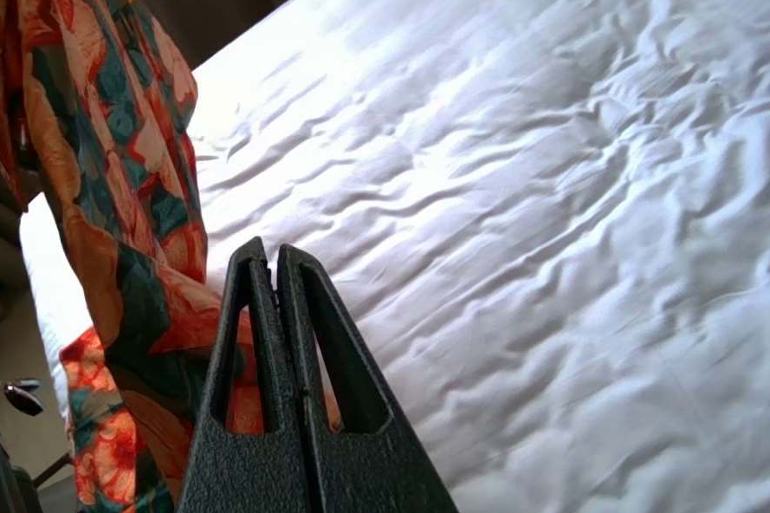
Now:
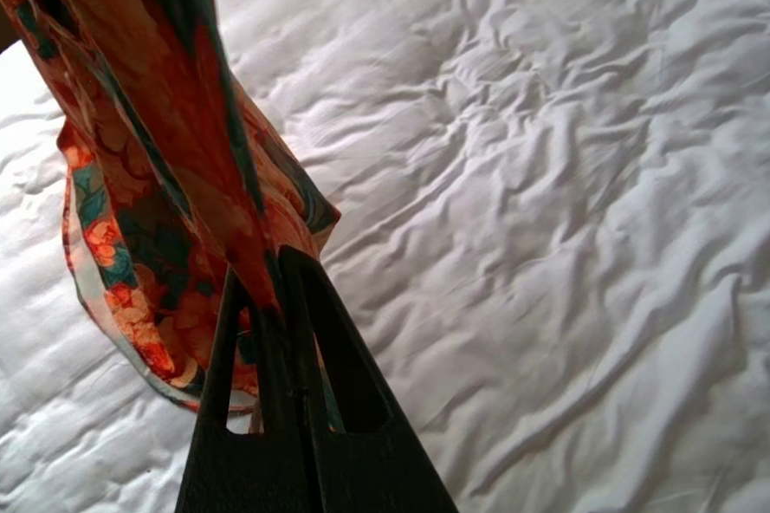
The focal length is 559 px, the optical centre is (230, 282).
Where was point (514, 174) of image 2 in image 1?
[694, 195]
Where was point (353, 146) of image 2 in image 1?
[491, 176]
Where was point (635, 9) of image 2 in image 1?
out of view
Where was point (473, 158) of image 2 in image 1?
[638, 181]
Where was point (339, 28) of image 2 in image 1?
[470, 59]
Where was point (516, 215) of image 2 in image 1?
[702, 241]
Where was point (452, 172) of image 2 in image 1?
[612, 198]
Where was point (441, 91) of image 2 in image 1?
[593, 113]
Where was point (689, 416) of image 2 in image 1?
out of view
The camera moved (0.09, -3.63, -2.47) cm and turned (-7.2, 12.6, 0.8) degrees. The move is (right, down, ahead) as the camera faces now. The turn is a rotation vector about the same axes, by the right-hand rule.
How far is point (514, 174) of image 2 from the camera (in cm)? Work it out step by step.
In image 1: (694, 195)
Lens distortion: small
Corrected for the turn = (694, 195) rotated by (7.2, -12.6, -0.8) degrees = (523, 133)
Parallax in y = 133 - 174 = -41 px
Pixels from centre = 133 - 282 = -149 px
Depth = (focal length * move down - pixels from centre * move ahead) / parallax = (559 * (-3.63) - (-149) * (-2.47)) / (-41) = (-2029.17 - 368.03) / (-41) = -2397.2 / (-41) = 58.5 cm
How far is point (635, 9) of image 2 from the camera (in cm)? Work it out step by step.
In image 1: out of view, so can't triangulate
Estimated depth: about 62.3 cm
